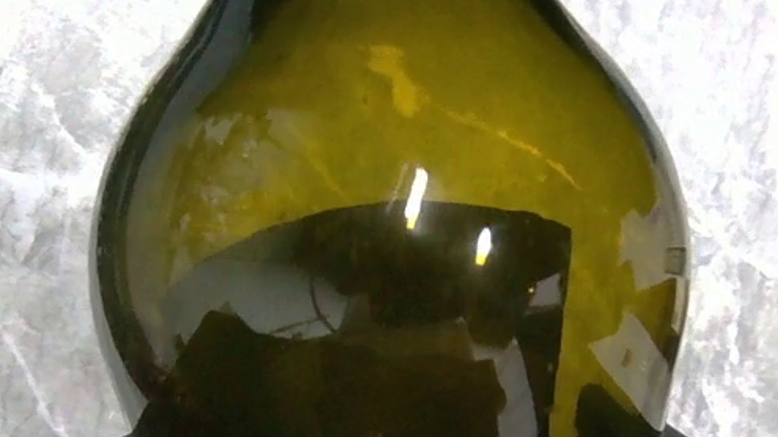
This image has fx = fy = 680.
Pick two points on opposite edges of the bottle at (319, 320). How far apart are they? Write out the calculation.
Actual size: about 7.1 cm
Edges: (98, 320), (682, 320)
Size in the image = 682 - 98 = 584 px
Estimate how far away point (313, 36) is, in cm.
6.6
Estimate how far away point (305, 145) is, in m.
0.07
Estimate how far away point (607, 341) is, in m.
0.07
